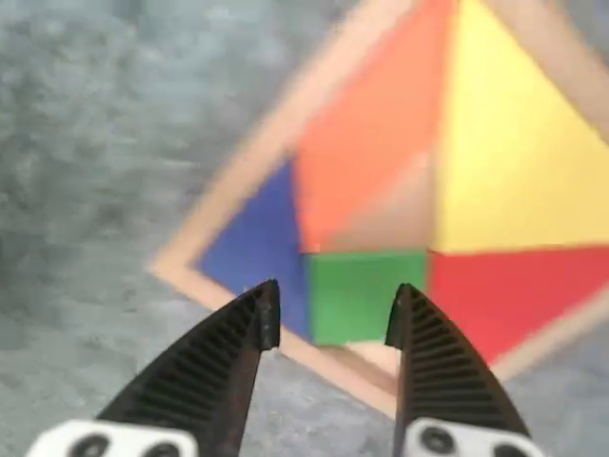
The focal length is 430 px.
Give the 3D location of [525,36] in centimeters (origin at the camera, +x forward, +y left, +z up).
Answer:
(10.6, -5.5, 4.5)

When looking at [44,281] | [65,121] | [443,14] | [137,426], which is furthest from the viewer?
[44,281]

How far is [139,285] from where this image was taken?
0.488ft

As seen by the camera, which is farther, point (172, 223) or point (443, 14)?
point (172, 223)

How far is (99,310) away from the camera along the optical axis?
15.4 cm

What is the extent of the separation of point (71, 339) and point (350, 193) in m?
0.116

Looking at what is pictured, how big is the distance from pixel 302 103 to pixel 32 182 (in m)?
0.086

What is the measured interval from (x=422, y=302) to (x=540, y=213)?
0.144ft

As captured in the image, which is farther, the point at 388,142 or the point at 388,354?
the point at 388,354

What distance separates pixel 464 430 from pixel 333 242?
0.229ft

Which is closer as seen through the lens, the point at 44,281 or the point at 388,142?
the point at 388,142

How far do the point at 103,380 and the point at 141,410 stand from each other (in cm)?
10.6

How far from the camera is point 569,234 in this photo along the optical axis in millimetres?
124

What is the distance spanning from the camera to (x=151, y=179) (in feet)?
0.433

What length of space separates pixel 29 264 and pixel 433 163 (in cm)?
13.4

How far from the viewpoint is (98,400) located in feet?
0.578

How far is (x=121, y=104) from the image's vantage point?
12.3cm

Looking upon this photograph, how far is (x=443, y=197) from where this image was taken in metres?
0.123

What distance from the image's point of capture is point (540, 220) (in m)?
0.123

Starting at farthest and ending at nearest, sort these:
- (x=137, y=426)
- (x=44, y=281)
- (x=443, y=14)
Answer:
(x=44, y=281) → (x=443, y=14) → (x=137, y=426)

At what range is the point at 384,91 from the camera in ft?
0.377

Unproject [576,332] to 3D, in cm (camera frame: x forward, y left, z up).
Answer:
(14.1, -9.0, -3.6)

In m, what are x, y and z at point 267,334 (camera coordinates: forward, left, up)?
(0.113, 0.008, -0.029)
